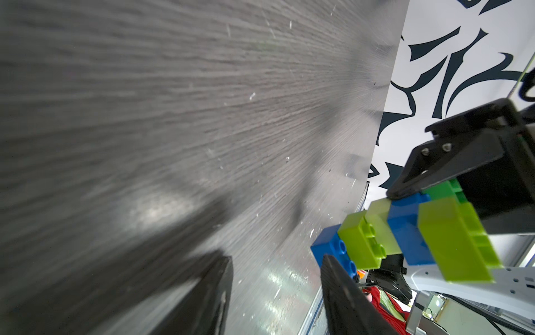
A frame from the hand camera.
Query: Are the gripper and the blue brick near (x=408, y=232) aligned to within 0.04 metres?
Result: No.
